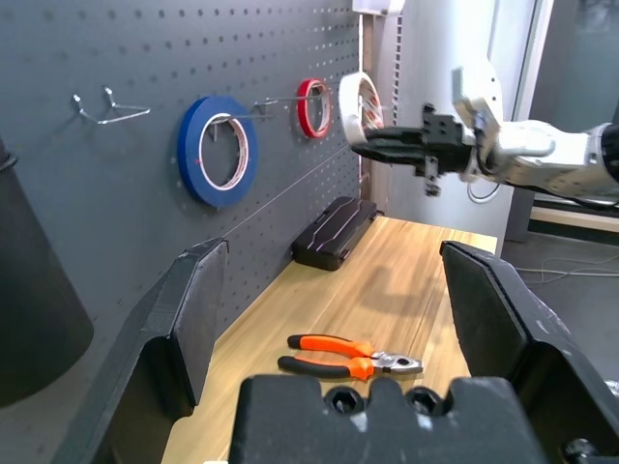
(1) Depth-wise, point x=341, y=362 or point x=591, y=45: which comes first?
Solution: point x=341, y=362
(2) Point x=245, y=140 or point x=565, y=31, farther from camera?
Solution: point x=565, y=31
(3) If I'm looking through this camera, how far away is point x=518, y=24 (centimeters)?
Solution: 86.8
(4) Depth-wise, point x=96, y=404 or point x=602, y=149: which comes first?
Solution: point x=96, y=404
